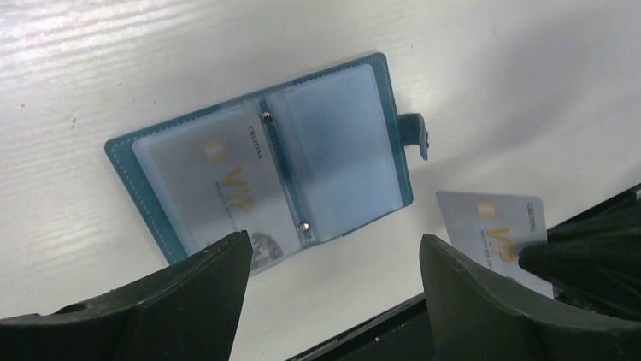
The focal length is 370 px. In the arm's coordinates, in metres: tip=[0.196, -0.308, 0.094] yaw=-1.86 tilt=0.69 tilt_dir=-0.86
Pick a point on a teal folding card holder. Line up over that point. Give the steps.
Teal folding card holder: at (275, 164)
Spot straight below the gripper: (288, 188)
Gap right in the image ~ -0.006 m
Gap up in the image ~ 0.015 m
Image right, in the arm's axes = (cos(yaw), sin(yaw)) = (cos(-1.86), sin(-1.86)) = (-0.285, -0.958)
Image up, in the arm's axes = (-sin(yaw), cos(yaw)) = (0.958, -0.285)
Move = gap right * image right + gap up * image up = -0.006 * (-0.285, -0.958) + 0.015 * (0.958, -0.285) = (0.016, 0.001) m
Target = tip + move = (0.196, -0.308) + (0.016, 0.001) = (0.212, -0.307) m
Distance to move = sqrt(0.016**2 + 0.001**2) = 0.016 m
Lined up already (within 0.02 m)? 0.016 < 0.02, so yes
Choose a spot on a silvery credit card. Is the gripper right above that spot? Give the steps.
Silvery credit card: at (495, 221)
Spot straight below the gripper: (288, 188)
Gap right in the image ~ 0.099 m
Gap up in the image ~ -0.013 m
Image right, in the arm's axes = (cos(yaw), sin(yaw)) = (cos(-1.86), sin(-1.86)) = (-0.285, -0.958)
Image up, in the arm's axes = (-sin(yaw), cos(yaw)) = (0.958, -0.285)
Move = gap right * image right + gap up * image up = 0.099 * (-0.285, -0.958) + (-0.013) * (0.958, -0.285) = (-0.041, -0.091) m
Target = tip + move = (0.196, -0.308) + (-0.041, -0.091) = (0.155, -0.399) m
Distance to move = sqrt((-0.041)**2 + (-0.091)**2) = 0.100 m
Lined up (within 0.02 m)? 0.100 >= 0.02, so no
